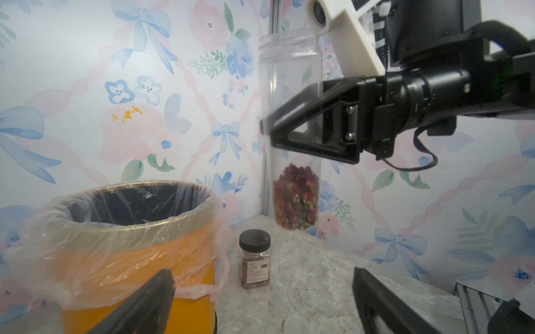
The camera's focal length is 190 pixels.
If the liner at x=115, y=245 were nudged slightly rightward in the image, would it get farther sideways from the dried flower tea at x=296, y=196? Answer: No.
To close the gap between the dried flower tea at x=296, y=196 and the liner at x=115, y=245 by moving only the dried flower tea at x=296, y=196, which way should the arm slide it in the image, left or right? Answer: Left.
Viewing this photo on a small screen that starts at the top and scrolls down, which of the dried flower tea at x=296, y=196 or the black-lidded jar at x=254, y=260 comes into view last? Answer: The black-lidded jar.
